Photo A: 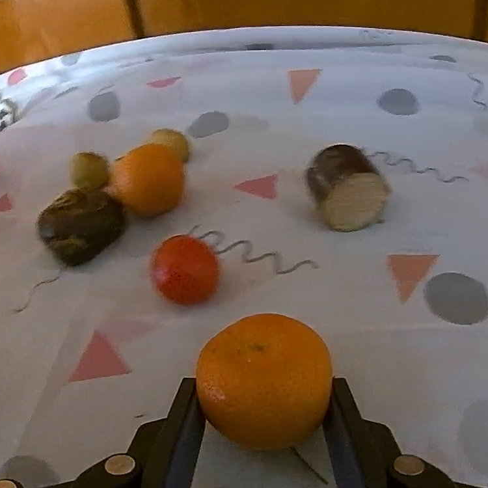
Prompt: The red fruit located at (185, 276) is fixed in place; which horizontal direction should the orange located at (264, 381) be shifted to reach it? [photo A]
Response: Left.

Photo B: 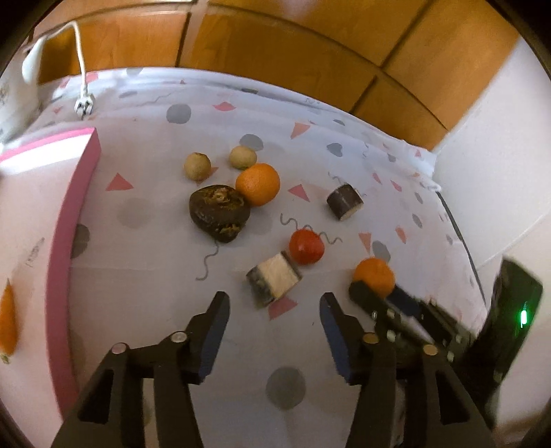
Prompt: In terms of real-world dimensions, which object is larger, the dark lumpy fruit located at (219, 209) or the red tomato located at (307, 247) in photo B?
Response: The dark lumpy fruit.

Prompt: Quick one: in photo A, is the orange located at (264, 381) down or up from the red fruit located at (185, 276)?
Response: Down.

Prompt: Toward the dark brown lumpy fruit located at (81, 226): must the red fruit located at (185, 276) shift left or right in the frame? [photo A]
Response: Left.

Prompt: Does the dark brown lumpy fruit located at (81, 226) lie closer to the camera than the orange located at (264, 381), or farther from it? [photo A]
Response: Farther.

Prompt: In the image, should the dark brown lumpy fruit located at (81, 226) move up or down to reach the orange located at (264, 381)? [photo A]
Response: Down.

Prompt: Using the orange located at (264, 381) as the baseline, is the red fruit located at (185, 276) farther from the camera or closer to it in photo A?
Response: Farther.

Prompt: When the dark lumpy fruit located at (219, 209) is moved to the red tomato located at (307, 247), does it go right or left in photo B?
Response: Right.

